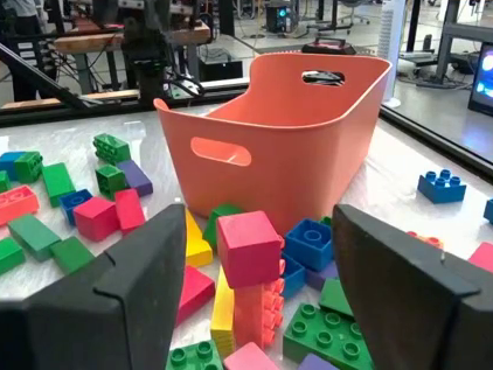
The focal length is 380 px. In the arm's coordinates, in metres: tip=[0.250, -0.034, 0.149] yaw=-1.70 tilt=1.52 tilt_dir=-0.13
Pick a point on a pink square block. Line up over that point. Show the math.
Pink square block: at (249, 238)
Where the gripper would land: below the picture
Offset right in the picture: about 0.004 m
Offset up in the picture: about 0.083 m
Picture right, in the arm's axes = (cos(yaw), sin(yaw)) = (cos(-1.70), sin(-1.70)) = (-0.129, -0.992)
Picture up, in the arm's axes = (-sin(yaw), cos(yaw)) = (0.992, -0.129)
Move = offset right * picture right + offset up * picture up = 0.004 * (-0.129, -0.992) + 0.083 * (0.992, -0.129) = (0.082, -0.015) m
Goal = tip + move = (0.250, -0.034) + (0.082, -0.015) = (0.332, -0.049) m
Distance to move = sqrt(0.082^2 + (-0.015)^2) = 0.083 m
Lined up before the move (within 0.02 m)? 0.083 >= 0.02, so no
